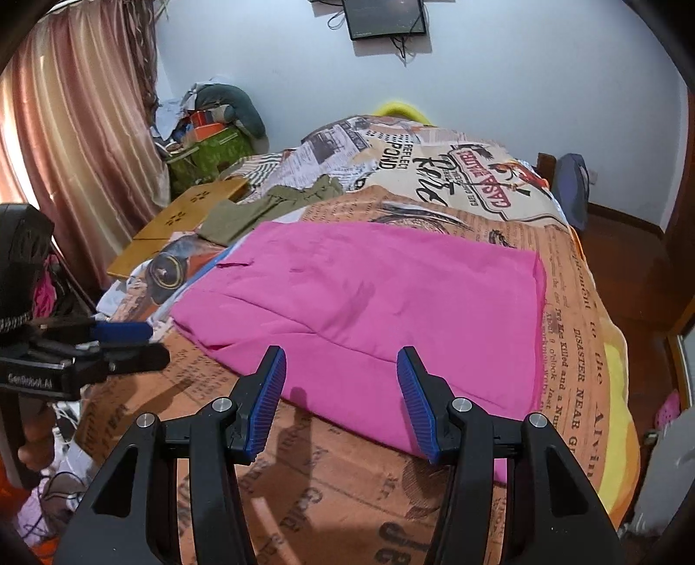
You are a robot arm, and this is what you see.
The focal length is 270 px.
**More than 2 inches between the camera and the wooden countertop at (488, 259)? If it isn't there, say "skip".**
skip

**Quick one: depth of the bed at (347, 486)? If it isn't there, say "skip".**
4.0 inches

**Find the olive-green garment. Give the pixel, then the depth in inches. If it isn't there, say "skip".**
(269, 204), 21.6 inches

